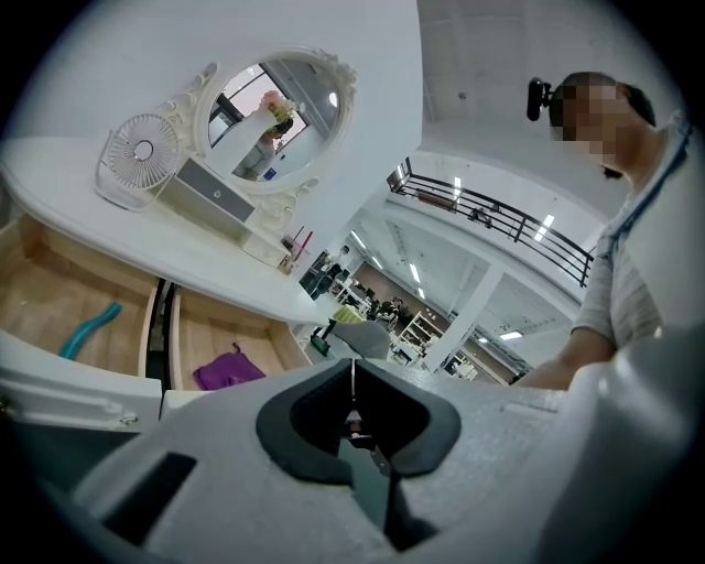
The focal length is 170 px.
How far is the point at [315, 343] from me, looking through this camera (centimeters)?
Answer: ~104.1 centimeters
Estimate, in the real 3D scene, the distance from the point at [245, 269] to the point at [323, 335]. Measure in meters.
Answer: ~0.875 meters
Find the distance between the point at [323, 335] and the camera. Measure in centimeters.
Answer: ~118.4 centimeters
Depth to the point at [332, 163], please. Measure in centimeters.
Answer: ~67.7 centimeters
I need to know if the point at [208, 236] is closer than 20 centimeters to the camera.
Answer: no
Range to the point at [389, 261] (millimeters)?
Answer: ~4656 millimeters
